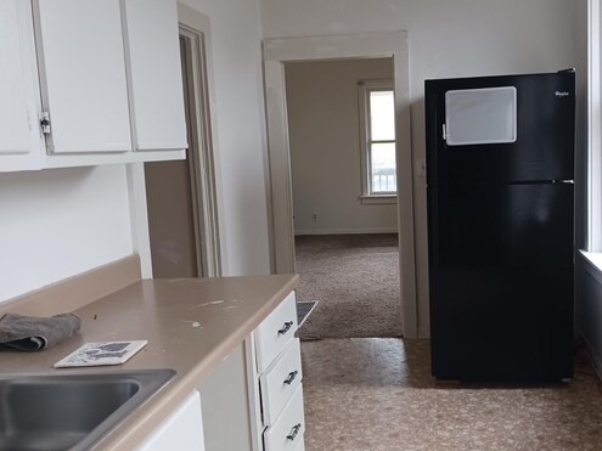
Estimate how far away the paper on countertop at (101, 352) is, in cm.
132.9
